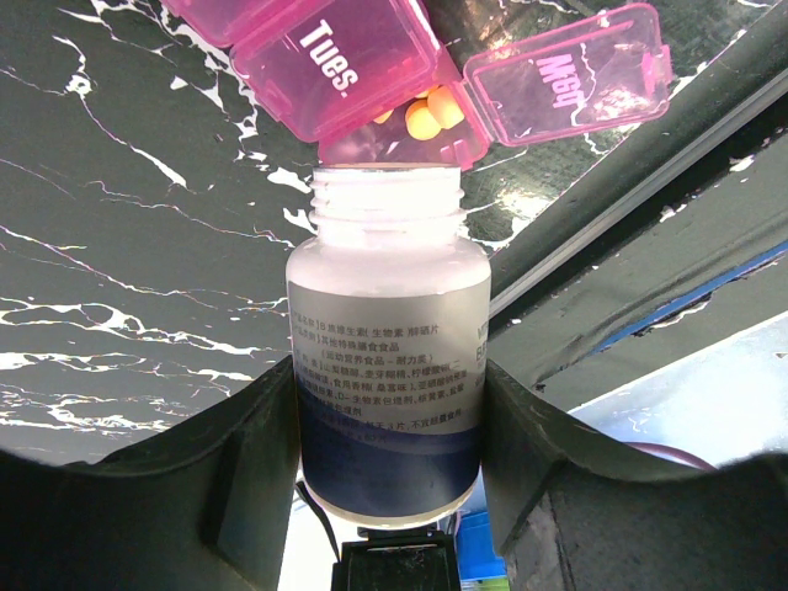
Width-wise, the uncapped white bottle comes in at 4.7 cm.
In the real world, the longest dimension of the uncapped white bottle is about 8.6 cm.
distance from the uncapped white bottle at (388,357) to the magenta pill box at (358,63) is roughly 6.3 cm
